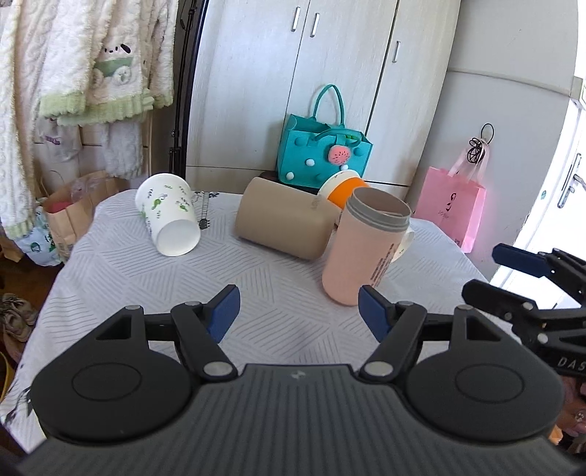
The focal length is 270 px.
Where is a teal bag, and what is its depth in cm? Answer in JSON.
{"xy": [306, 144], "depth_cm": 83.9}
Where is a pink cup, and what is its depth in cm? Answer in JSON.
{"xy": [373, 227], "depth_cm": 22.7}
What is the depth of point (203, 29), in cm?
70.9
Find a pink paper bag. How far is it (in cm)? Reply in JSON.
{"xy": [450, 199], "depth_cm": 96.0}
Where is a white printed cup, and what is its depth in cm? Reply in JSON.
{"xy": [163, 197], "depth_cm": 27.7}
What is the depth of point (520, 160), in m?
0.69
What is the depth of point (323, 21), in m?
0.79
